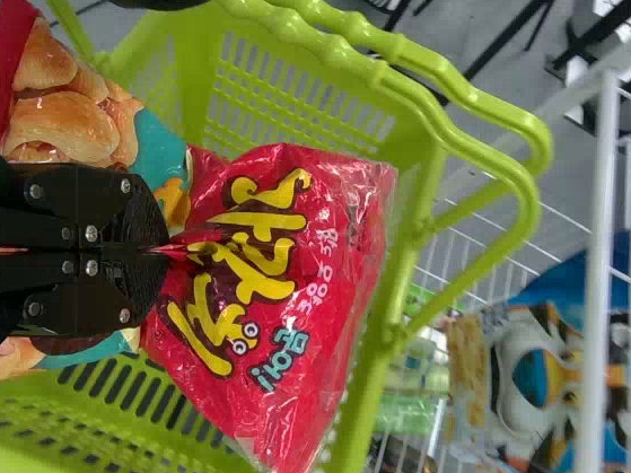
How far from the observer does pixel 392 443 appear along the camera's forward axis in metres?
0.715

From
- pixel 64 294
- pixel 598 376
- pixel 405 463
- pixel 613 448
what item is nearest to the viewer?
pixel 64 294

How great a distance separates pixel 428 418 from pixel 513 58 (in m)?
1.719

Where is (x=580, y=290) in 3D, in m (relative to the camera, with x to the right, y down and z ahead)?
(0.256, 0.053, 0.425)

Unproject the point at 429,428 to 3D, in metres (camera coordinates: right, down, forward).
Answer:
(0.192, 0.324, 0.737)

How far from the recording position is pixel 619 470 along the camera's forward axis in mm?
340

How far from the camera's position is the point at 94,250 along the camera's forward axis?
0.135 metres

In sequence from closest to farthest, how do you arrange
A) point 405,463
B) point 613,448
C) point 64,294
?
point 64,294 → point 613,448 → point 405,463

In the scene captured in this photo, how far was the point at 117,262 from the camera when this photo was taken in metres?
0.148

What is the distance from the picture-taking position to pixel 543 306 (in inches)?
17.69

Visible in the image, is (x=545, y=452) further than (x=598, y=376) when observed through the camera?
Yes

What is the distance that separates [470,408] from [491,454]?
0.160 feet

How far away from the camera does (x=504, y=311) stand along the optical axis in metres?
0.484

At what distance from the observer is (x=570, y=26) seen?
2.120 meters

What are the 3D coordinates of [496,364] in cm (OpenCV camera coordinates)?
(18.7, 13.3, 45.5)

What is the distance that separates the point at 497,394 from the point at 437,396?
1.091 feet

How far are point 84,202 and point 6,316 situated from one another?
37 millimetres

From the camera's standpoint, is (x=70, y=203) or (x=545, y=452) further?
(x=545, y=452)

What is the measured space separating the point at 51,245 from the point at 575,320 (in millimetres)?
438

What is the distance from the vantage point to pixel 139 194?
157 millimetres

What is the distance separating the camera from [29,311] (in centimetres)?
11.2

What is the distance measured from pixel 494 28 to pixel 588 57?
0.501m
